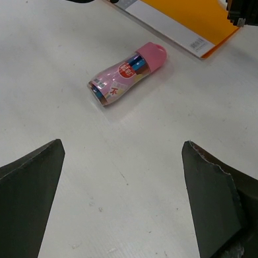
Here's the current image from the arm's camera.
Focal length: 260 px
- What's the approach distance from the fingertips to the pink bottle at x=127, y=75?
- ~214 millimeters
